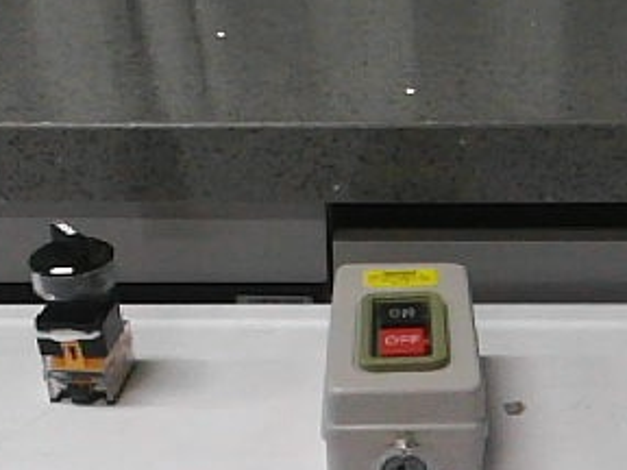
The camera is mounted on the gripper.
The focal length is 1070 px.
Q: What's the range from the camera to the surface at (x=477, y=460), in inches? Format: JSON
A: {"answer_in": 15.0}
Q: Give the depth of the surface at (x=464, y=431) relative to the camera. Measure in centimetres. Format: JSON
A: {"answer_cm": 37.4}
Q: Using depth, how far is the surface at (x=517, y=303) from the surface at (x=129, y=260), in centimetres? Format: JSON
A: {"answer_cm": 19.5}
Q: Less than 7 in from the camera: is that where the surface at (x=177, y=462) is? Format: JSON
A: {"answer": false}
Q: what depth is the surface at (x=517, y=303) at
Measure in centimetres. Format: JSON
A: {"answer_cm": 53.0}
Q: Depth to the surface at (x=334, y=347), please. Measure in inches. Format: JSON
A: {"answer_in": 15.8}
